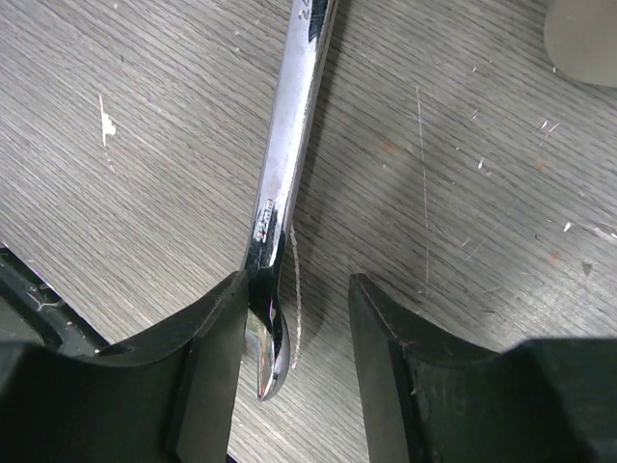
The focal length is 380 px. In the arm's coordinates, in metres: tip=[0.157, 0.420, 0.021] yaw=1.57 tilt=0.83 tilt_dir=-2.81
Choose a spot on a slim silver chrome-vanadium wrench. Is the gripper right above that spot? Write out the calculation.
Slim silver chrome-vanadium wrench: at (311, 19)
Where the gripper would land: (305, 276)
Offset right in the picture ≈ 0.008 m
Offset up in the picture ≈ 0.095 m
Picture right, in the arm's axes = (cos(yaw), sin(yaw)) = (cos(1.57), sin(1.57)) = (0.001, 1.000)
Picture up, in the arm's axes = (-sin(yaw), cos(yaw)) = (-1.000, 0.001)
Move = offset right × picture right + offset up × picture up = 0.008 × (0.001, 1.000) + 0.095 × (-1.000, 0.001) = (-0.095, 0.008) m
New position = tip + move = (0.157, 0.420) + (-0.095, 0.008) = (0.062, 0.428) m
Length of the move = √((-0.095)² + 0.008²) = 0.095 m
Lined up (within 0.02 m)? 0.095 ≥ 0.02, so no
